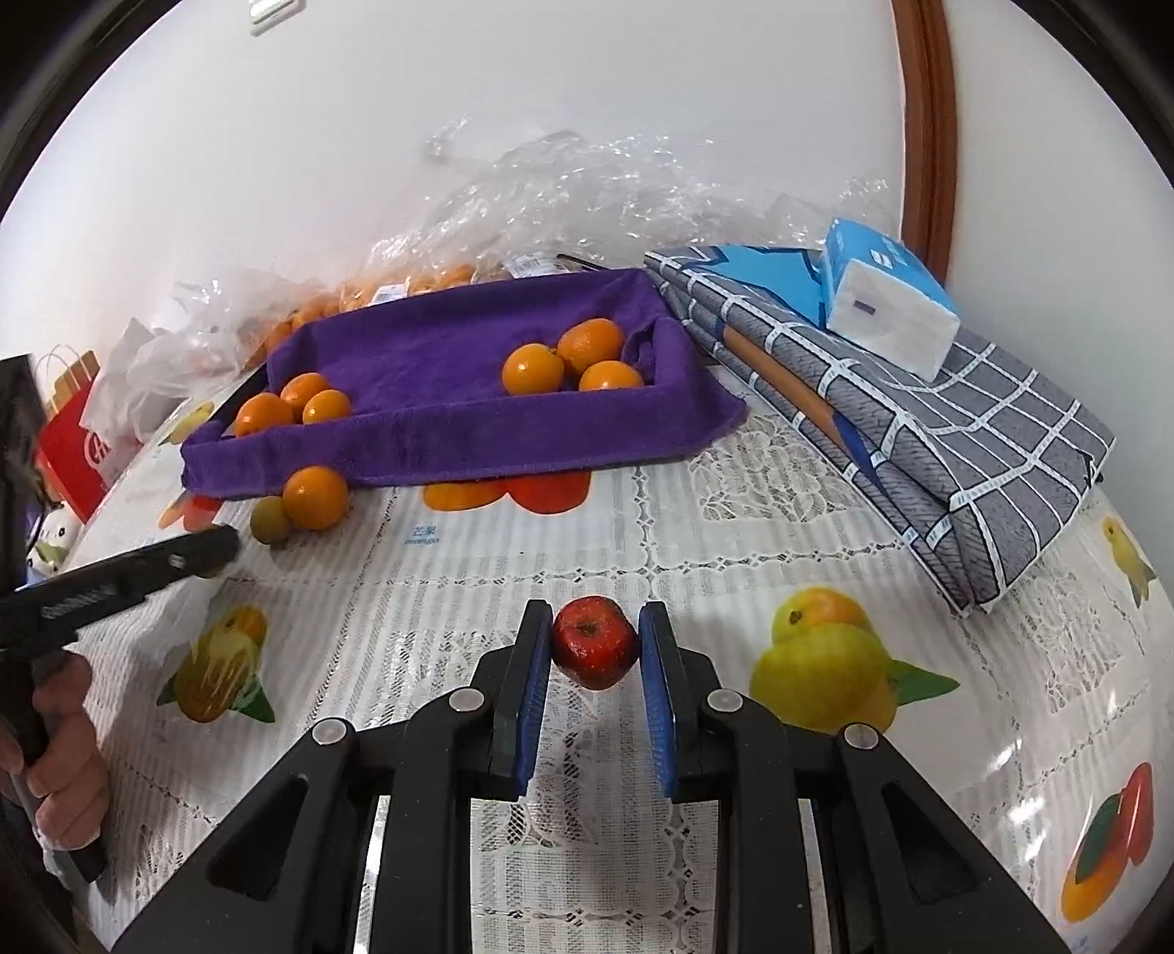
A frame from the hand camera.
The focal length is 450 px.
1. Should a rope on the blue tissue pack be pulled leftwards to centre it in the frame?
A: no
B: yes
B: yes
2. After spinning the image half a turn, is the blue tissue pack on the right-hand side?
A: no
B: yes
A: no
